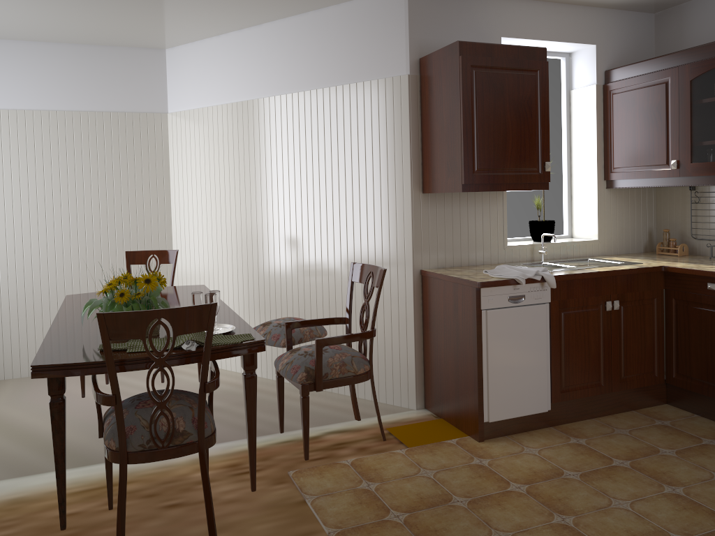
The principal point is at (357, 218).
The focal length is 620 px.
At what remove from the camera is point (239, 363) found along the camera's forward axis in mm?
4480

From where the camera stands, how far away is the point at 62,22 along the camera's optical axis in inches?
160

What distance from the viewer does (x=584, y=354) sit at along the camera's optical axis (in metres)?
3.32

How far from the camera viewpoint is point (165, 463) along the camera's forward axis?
2968 mm

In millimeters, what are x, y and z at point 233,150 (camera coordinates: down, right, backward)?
(-489, -888, -4420)

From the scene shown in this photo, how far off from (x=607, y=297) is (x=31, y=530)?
9.54 feet

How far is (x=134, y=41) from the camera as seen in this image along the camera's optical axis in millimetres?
4582

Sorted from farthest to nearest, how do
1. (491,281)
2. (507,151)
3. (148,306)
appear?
(507,151)
(491,281)
(148,306)

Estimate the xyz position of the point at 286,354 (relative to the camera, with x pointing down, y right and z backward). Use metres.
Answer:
(0.59, -0.31, -2.66)

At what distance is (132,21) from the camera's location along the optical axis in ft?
13.4

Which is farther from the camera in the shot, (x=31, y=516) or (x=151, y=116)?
(x=151, y=116)

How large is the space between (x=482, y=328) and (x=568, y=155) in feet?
5.77

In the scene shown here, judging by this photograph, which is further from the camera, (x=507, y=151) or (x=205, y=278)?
(x=205, y=278)

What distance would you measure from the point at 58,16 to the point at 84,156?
1096mm

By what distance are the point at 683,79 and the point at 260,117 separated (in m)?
2.63

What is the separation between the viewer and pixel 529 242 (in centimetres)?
401

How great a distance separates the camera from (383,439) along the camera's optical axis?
2.65m

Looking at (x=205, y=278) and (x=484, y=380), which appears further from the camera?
(x=205, y=278)

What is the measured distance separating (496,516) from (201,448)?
1207mm

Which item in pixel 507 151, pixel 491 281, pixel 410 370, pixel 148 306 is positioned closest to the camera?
pixel 148 306

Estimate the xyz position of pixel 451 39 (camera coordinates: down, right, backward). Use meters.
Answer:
(-1.06, 0.55, -3.64)

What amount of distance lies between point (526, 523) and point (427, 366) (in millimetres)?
1304

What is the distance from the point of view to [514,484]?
8.64 ft
